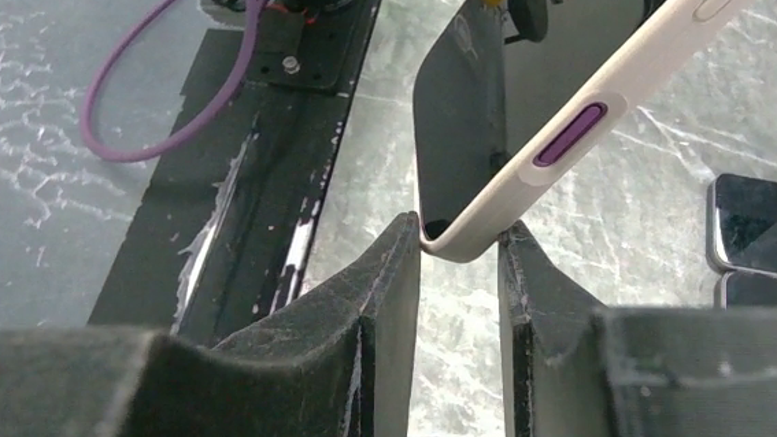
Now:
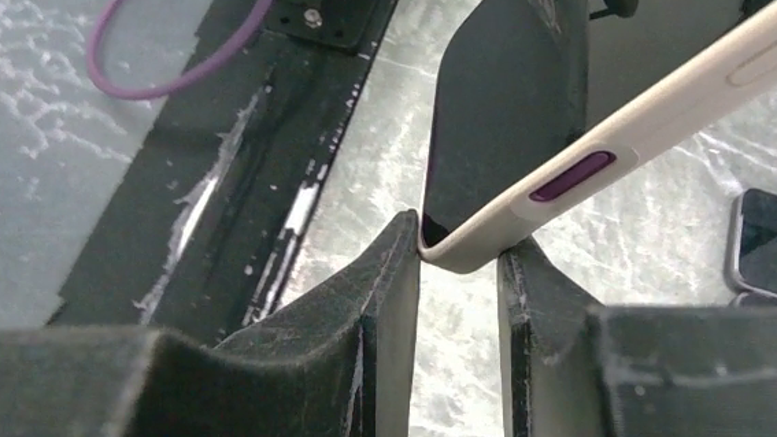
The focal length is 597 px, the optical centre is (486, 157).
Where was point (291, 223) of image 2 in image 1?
[291, 260]
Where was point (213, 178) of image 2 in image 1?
[212, 226]
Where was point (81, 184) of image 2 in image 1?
[87, 247]
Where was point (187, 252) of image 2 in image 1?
[194, 299]
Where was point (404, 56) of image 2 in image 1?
[382, 90]
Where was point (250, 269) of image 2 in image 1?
[256, 307]
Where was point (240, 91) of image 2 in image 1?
[229, 141]
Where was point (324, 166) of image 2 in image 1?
[316, 202]
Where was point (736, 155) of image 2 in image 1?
[705, 144]
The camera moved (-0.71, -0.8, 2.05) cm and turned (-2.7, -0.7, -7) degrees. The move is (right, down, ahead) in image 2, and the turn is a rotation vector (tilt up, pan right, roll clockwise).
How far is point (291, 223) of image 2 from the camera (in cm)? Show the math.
Match in image 1: (291, 260)
Lens distortion: small
Corrected for the turn = (291, 260) rotated by (2.7, 0.7, 7) degrees = (291, 207)
Disparity in y = 207 − 223 = -16 px
Pixels from centre = 207 − 157 = 50 px
Depth = (focal length × move down − pixels from centre × move ahead) ÷ disparity = (597 × (-0.8) − 50 × 2.05) ÷ (-16) = (-477.6 − 102.5) ÷ (-16) = -580.1 ÷ (-16) = 36.3 cm
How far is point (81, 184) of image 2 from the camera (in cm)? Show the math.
Match in image 1: (87, 247)
Lens distortion: small
Corrected for the turn = (87, 247) rotated by (2.7, 0.7, 7) degrees = (93, 170)
Disparity in y = 170 − 184 = -14 px
Pixels from centre = 170 − 157 = 13 px
Depth = (focal length × move down − pixels from centre × move ahead) ÷ disparity = (597 × (-0.8) − 13 × 2.05) ÷ (-14) = (-477.6 − 26.65) ÷ (-14) = -504.25 ÷ (-14) = 36.0 cm
